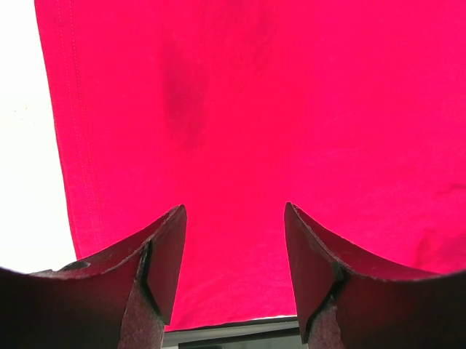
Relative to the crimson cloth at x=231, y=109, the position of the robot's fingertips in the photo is lower.
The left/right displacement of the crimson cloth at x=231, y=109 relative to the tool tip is 0.002 m left.
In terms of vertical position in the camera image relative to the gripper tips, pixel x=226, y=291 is further down.
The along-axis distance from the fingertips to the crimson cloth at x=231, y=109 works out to 0.107 m.
